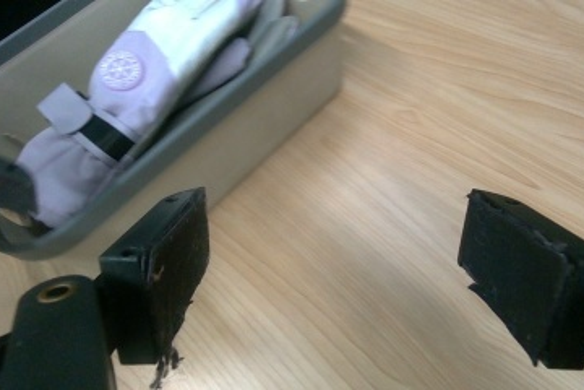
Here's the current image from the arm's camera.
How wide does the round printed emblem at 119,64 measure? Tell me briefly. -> roughly 2.9 cm
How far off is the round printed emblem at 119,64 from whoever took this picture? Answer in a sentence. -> I'd say 24.0 cm.
